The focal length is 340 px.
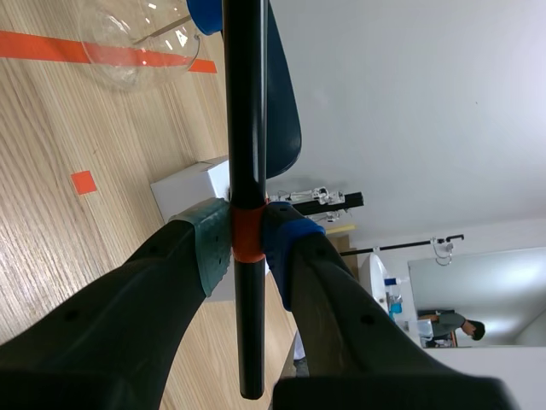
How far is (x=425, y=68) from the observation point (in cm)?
136.7

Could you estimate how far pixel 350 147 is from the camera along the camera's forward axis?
1774 millimetres

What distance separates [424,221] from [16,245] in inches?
97.70

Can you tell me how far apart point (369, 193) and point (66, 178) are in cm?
199.4

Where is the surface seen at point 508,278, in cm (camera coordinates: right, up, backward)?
(157.3, -51.1, -225.0)

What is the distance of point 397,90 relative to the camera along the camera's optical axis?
146.6cm

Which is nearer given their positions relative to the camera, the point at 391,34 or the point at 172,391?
the point at 172,391

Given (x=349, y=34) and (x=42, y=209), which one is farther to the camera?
(x=349, y=34)

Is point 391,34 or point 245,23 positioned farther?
point 391,34

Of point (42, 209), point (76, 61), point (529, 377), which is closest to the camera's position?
point (42, 209)

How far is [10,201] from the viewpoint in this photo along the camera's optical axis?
232mm

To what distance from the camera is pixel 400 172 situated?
1932mm

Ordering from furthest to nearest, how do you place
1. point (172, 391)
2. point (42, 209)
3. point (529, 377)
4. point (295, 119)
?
point (529, 377) > point (295, 119) > point (172, 391) > point (42, 209)

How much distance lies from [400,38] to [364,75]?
0.653 ft

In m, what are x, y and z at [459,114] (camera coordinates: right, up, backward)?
(0.848, 0.413, -1.549)

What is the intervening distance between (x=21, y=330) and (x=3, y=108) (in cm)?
15.7

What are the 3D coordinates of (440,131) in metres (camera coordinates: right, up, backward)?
(0.803, 0.352, -1.642)

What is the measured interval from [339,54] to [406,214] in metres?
1.346

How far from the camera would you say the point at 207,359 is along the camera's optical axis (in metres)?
0.407

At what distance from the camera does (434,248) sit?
2.429 meters

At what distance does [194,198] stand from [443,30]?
129.9cm

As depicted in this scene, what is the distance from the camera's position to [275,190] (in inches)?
83.48

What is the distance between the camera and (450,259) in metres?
2.406
